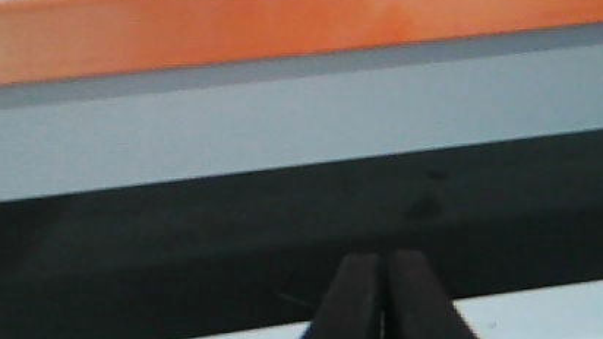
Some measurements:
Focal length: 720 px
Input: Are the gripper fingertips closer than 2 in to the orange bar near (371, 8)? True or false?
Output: false
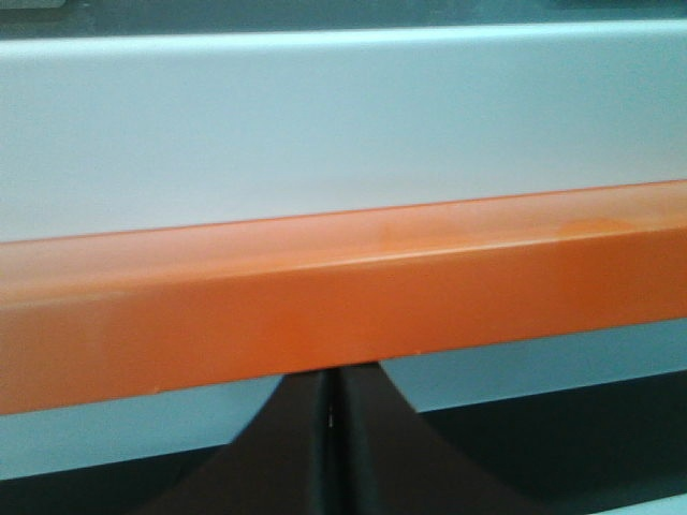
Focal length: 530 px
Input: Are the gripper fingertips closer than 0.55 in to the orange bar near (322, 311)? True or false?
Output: false
